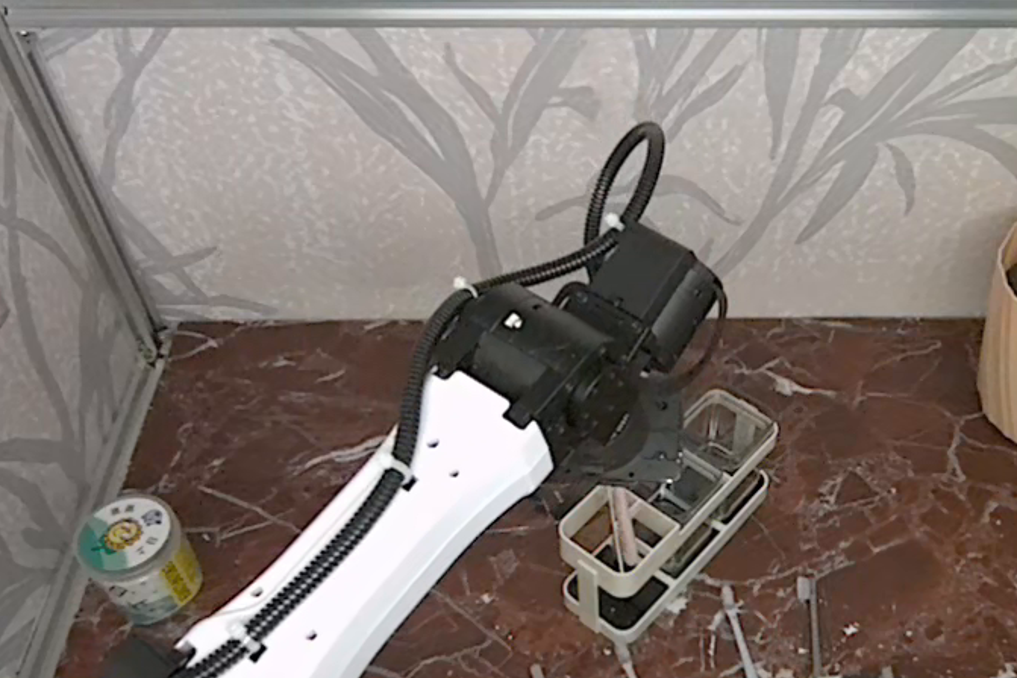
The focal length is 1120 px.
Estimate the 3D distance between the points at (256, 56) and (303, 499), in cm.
41.6
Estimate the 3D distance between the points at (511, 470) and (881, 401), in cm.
72.7
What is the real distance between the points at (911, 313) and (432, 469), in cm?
87.3
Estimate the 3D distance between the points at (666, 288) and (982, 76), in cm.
61.1
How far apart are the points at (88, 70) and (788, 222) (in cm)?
69.0
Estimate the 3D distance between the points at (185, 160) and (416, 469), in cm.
74.2
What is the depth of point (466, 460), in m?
0.51
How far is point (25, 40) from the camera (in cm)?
97.4
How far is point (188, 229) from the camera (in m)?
1.17
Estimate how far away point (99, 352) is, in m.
1.19
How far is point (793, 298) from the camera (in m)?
1.25
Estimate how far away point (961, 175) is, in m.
1.13
